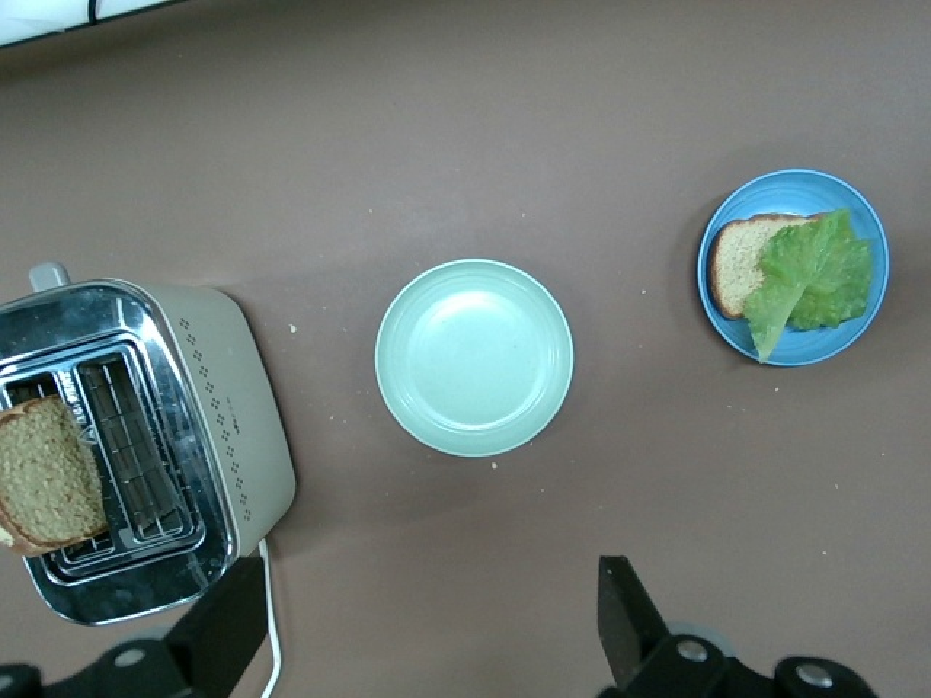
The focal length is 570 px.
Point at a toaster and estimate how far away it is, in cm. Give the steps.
Location: (156, 371)
Edge pixels: (123, 281), (173, 605)
Size in the image = √((173 - 123)² + (605 - 281)²) = 328 px
Actual size ≈ 24.2 cm
Depth = focal length × actual size / size in the image = 570 × 24.2 / 328 = 42.1 cm
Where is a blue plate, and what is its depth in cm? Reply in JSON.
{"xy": [803, 192], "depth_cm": 57.7}
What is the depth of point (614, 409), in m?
0.598
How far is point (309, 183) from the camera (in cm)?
57.4
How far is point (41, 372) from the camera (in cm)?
40.0
